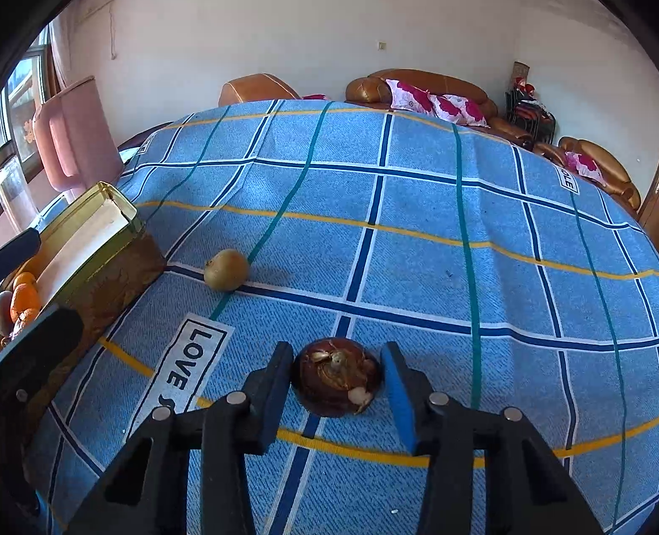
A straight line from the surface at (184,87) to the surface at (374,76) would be 177.8 centimetres long.
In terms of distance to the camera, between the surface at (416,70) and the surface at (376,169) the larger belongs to the surface at (416,70).
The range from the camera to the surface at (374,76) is 201.9 centimetres.
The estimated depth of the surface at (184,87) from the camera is 158.1 centimetres.
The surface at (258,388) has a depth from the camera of 7.9 centimetres.
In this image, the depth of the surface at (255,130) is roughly 28.2 centimetres.
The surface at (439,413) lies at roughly 6.4 centimetres from the camera.
